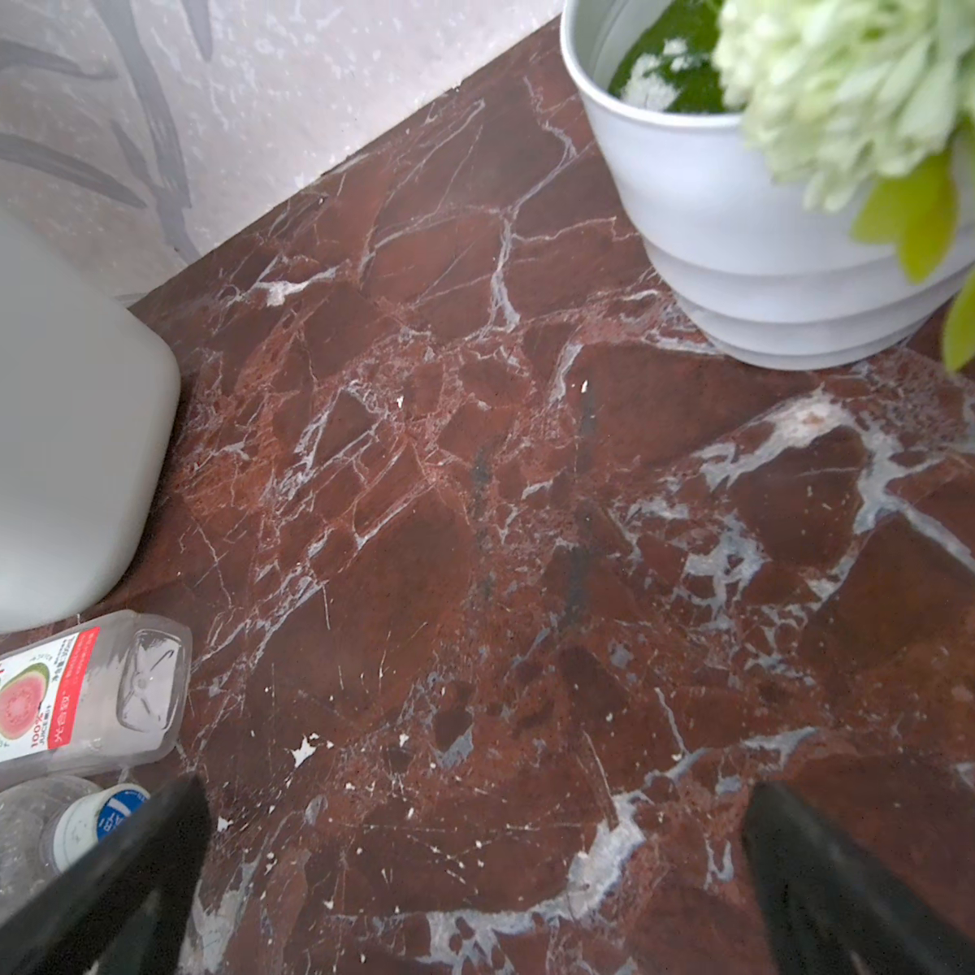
**Question:** With respect to the gripper's fingertips, which is farther: the potted plant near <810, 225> or the guava-label bottle?
**Answer:** guava-label bottle

**Question:** For reaching the guava-label bottle, does the flower pot near <794, 296> go up or down in the picture?
**Answer:** down

**Question:** To get the flower pot near <794, 296> over to the guava-label bottle, would it have to move closer to the camera or farther from the camera?
**Answer:** farther

**Question:** Which way, left or right, should the guava-label bottle be dragged across the image to reach the flower pot near <794, 296>?
**Answer:** right

